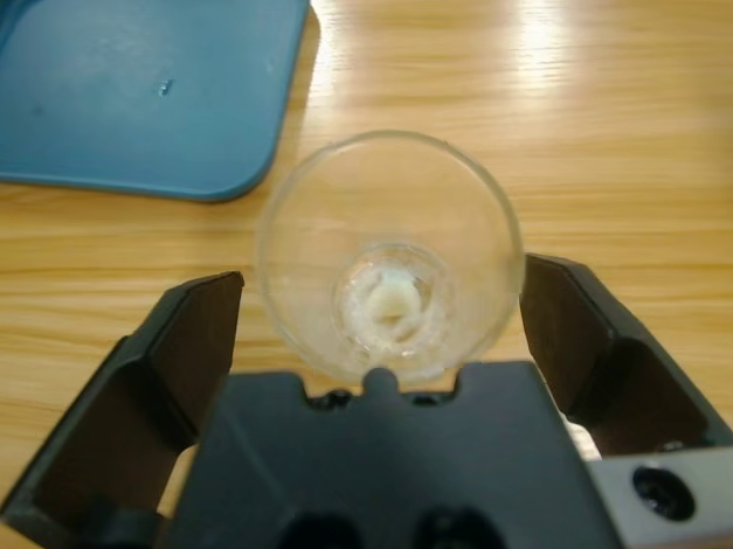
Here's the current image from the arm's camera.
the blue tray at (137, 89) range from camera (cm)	22.6
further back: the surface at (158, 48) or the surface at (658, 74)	surface at (158, 48)
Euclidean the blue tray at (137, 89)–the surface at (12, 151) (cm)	8.9
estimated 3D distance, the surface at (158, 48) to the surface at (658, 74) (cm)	30.2
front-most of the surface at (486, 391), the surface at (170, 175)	surface at (486, 391)
